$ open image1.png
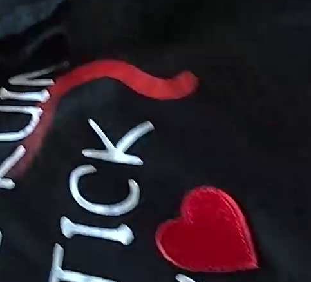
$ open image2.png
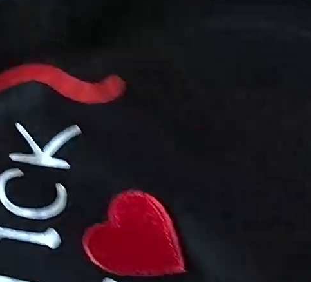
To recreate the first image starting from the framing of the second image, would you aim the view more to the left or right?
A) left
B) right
A) left
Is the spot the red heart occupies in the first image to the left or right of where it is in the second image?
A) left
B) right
B) right
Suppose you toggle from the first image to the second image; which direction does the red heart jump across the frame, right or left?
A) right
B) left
B) left
